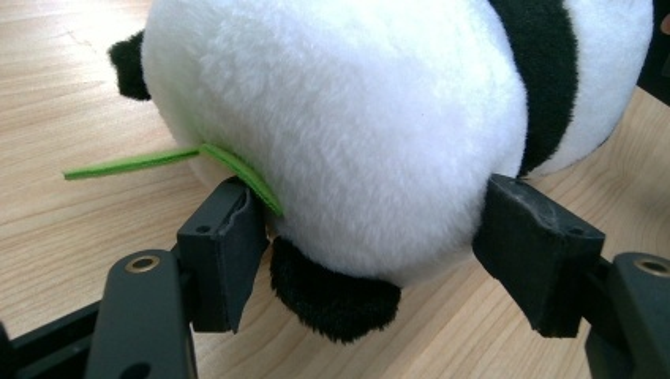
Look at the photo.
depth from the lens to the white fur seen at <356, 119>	0.08m
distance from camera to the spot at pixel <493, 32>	0.10m
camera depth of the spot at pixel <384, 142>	0.08m
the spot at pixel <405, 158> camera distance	0.08m
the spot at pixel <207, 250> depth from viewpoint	0.07m
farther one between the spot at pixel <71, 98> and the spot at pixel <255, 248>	the spot at pixel <71, 98>
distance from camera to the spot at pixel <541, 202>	0.08m
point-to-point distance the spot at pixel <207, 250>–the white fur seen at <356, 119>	0.04m
